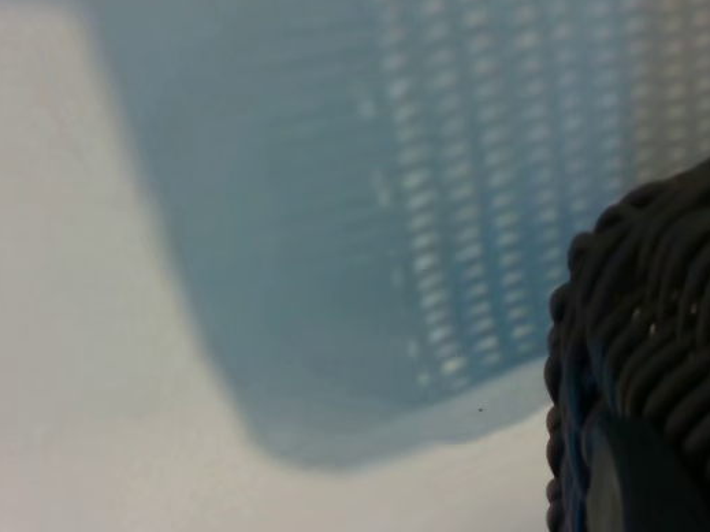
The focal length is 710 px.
**Depth to pixel (2, 241), please.**
about 7.4 inches

**Depth to pixel (149, 512), please.**
about 9.6 inches

**Depth to pixel (32, 219), please.**
about 7.4 inches

**Depth to pixel (48, 22), please.**
about 6.7 inches

**Depth to pixel (439, 96), please.**
about 8.3 inches

**Depth to pixel (196, 224), please.**
about 8.1 inches

**i need the depth for pixel (268, 201)**
about 8.2 inches

